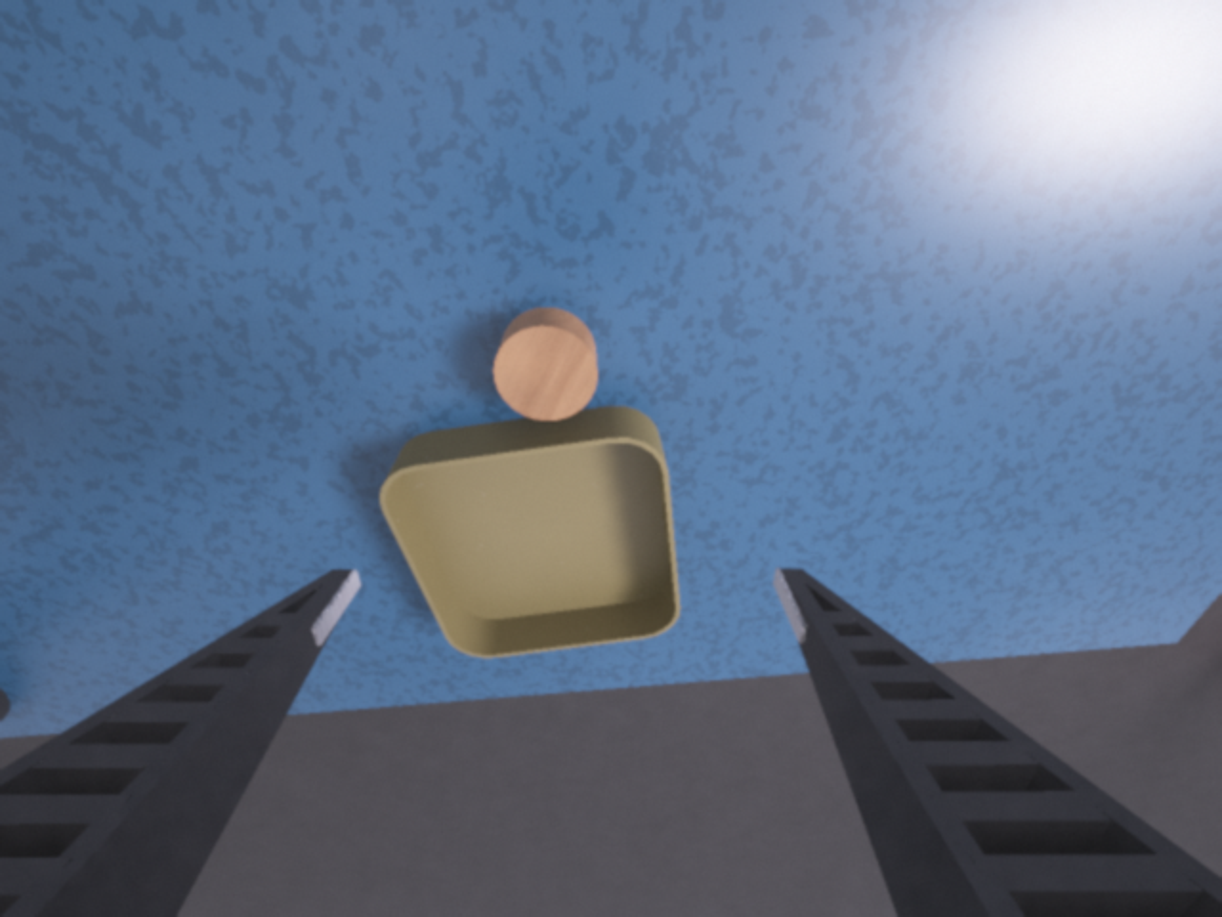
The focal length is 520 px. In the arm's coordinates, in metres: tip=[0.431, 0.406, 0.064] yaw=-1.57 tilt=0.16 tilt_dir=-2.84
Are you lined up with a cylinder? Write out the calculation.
Cylinder: pixel (547, 363)
Going straight down, the gripper lands at: (572, 373)
Offset right in the image ≈ -0.009 m
Offset up in the image ≈ 0.004 m
Image right, in the arm's axes = (cos(yaw), sin(yaw)) = (cos(-1.57), sin(-1.57)) = (0.001, -1.000)
Image up, in the arm's axes = (-sin(yaw), cos(yaw)) = (1.000, 0.001)
Move = offset right × image right + offset up × image up = -0.009 × (0.001, -1.000) + 0.004 × (1.000, 0.001) = (0.004, 0.009) m
New position = tip + move = (0.431, 0.406) + (0.004, 0.009) = (0.435, 0.415) m
Length of the move = √(0.004² + 0.009²) = 0.010 m
Lined up (within 0.02 m)? 0.010 < 0.02, so yes
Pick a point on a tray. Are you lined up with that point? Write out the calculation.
Tray: pixel (539, 530)
Going straight down, the gripper lands at: (572, 373)
Offset right in the image ≈ -0.021 m
Offset up in the image ≈ -0.097 m
Image right, in the arm's axes = (cos(yaw), sin(yaw)) = (cos(-1.57), sin(-1.57)) = (0.001, -1.000)
Image up, in the arm's axes = (-sin(yaw), cos(yaw)) = (1.000, 0.001)
Move = offset right × image right + offset up × image up = -0.021 × (0.001, -1.000) + (-0.097) × (1.000, 0.001) = (-0.097, 0.021) m
New position = tip + move = (0.431, 0.406) + (-0.097, 0.021) = (0.334, 0.427) m
Length of the move = √((-0.097)² + 0.021²) = 0.099 m
Lined up (within 0.02 m)? 0.099 ≥ 0.02, so no
